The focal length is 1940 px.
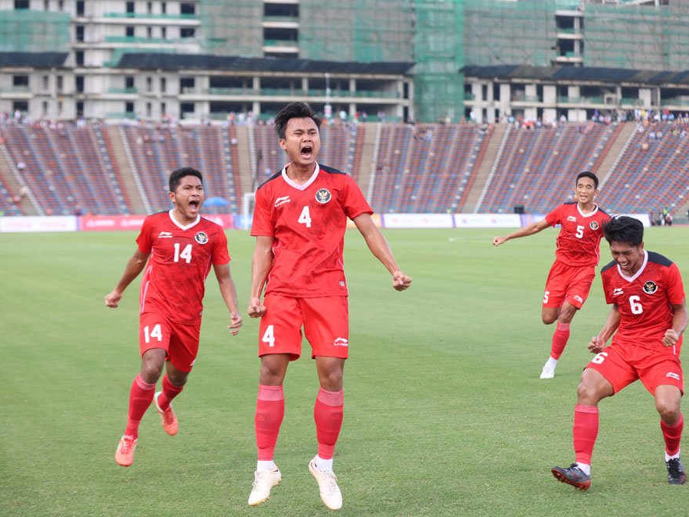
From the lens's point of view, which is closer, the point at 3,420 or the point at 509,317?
the point at 3,420

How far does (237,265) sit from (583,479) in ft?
178

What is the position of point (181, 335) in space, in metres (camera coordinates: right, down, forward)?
(-1.45, 0.69, 17.31)

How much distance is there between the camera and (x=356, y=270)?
63.1 metres

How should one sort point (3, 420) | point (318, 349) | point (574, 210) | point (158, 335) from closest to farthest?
1. point (318, 349)
2. point (158, 335)
3. point (3, 420)
4. point (574, 210)

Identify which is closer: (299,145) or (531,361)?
(299,145)

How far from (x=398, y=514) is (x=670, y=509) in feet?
6.03

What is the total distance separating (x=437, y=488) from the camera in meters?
14.4

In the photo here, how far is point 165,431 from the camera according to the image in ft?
62.4

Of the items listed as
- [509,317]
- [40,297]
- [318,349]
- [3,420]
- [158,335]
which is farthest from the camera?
[40,297]

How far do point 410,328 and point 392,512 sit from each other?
21845 mm

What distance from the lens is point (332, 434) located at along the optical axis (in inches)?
555

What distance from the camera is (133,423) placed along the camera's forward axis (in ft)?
55.3

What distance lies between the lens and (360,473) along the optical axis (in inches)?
607

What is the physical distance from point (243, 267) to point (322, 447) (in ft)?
170

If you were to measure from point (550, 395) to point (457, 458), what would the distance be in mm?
6072

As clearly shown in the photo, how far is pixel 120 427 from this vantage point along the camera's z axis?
64.2 feet

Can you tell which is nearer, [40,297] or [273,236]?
[273,236]

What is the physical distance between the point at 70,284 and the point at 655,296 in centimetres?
4023

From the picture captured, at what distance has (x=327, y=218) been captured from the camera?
1461cm

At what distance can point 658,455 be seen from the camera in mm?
16100

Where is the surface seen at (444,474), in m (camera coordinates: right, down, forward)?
(0.78, 1.69, 15.15)

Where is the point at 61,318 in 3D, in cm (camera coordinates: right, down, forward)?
(-571, 122, 3911)
